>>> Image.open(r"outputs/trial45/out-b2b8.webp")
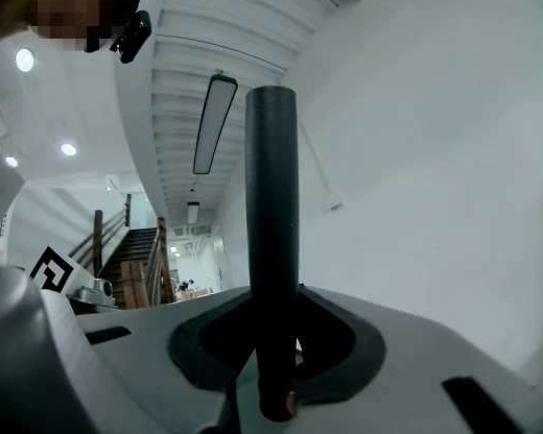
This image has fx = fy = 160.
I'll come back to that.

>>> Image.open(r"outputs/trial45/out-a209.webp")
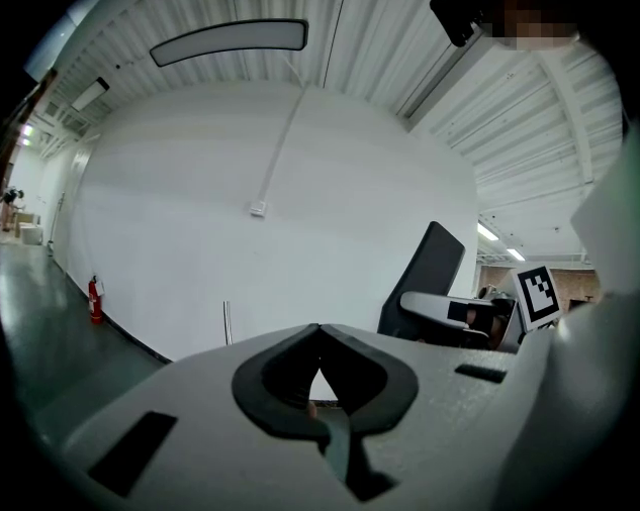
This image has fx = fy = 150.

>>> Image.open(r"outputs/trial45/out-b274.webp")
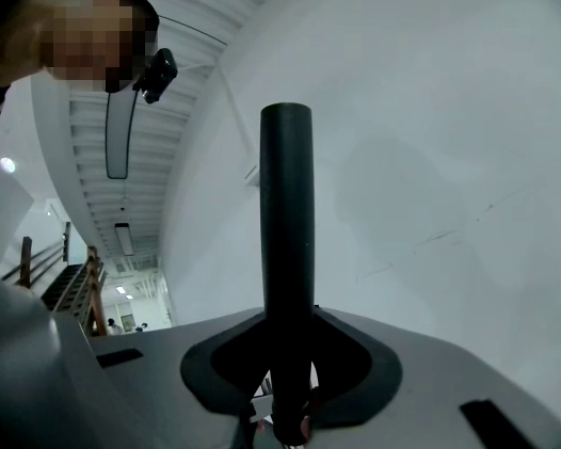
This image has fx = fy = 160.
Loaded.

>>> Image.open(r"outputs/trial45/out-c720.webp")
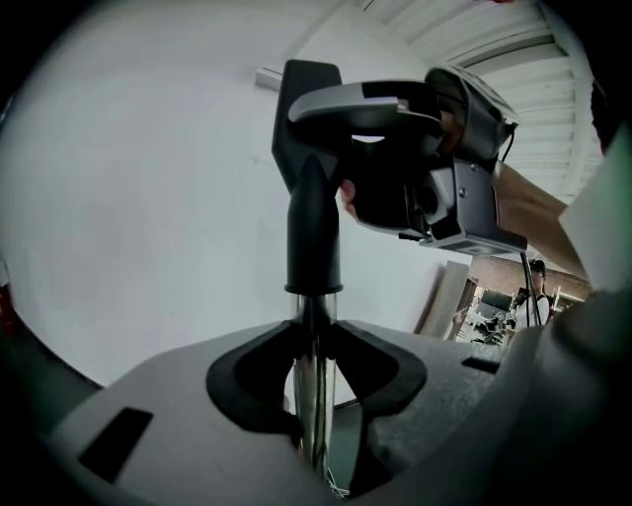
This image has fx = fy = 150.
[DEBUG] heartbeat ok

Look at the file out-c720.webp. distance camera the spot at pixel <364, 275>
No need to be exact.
roughly 0.5 m
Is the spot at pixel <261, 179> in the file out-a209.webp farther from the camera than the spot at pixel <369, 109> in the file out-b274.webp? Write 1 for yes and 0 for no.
1
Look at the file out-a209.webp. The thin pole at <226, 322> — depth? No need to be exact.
roughly 0.6 m
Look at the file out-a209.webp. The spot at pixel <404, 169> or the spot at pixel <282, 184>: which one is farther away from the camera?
the spot at pixel <404, 169>
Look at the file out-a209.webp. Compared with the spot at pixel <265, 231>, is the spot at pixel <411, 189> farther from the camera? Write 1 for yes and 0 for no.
1
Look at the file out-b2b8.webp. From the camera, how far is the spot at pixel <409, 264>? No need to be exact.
roughly 0.6 m
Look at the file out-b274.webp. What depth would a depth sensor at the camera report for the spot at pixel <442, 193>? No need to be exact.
roughly 0.2 m
